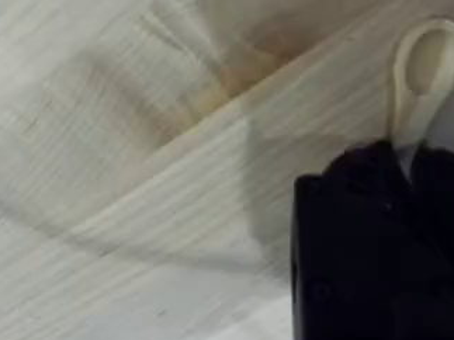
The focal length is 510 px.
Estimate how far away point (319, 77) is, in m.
0.195
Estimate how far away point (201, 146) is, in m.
0.203
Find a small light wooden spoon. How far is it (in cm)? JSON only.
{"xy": [422, 76], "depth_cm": 19.3}
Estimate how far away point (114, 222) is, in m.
0.214
